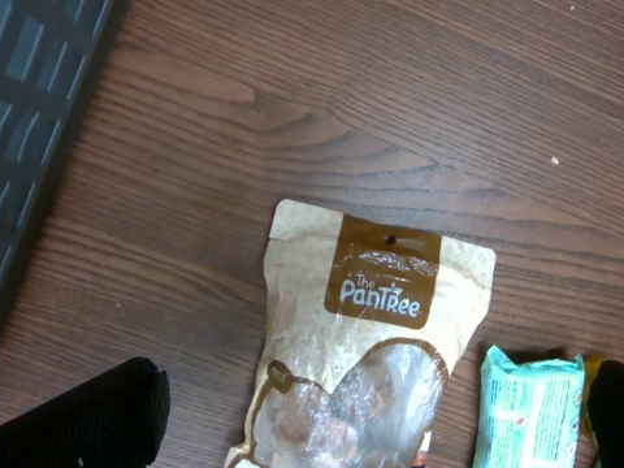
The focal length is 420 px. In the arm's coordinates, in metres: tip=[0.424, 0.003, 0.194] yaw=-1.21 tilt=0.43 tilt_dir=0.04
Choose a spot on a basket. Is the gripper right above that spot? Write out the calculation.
Basket: pixel (0, 144)
Going straight down, the gripper lands at: (324, 275)
Error right in the image ≈ -0.149 m
Error up in the image ≈ 0.067 m
Image right, in the arm's axes = (cos(yaw), sin(yaw)) = (cos(-1.21), sin(-1.21)) = (0.353, -0.936)
Image up, in the arm's axes = (-sin(yaw), cos(yaw)) = (0.936, 0.353)
Move = error right · image right + error up · image up = -0.149 · (0.353, -0.936) + 0.067 · (0.936, 0.353) = (0.010, 0.163) m
Target = tip + move = (0.424, 0.003) + (0.010, 0.163) = (0.434, 0.166) m
Length of the move = √(0.010² + 0.163²) = 0.163 m
Lined up (within 0.02 m)? 0.163 ≥ 0.02, so no
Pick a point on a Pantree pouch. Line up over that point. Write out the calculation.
Pantree pouch: pixel (371, 326)
Going straight down, the gripper lands at: (324, 275)
Error right in the image ≈ 0.029 m
Error up in the image ≈ -0.032 m
Image right, in the arm's axes = (cos(yaw), sin(yaw)) = (cos(-1.21), sin(-1.21)) = (0.353, -0.936)
Image up, in the arm's axes = (-sin(yaw), cos(yaw)) = (0.936, 0.353)
Move = error right · image right + error up · image up = 0.029 · (0.353, -0.936) + (-0.032) · (0.936, 0.353) = (-0.020, -0.038) m
Target = tip + move = (0.424, 0.003) + (-0.020, -0.038) = (0.404, -0.035) m
Length of the move = √((-0.020)² + (-0.038)²) = 0.043 m
Already lined up (within 0.02 m)? 0.043 ≥ 0.02, so no
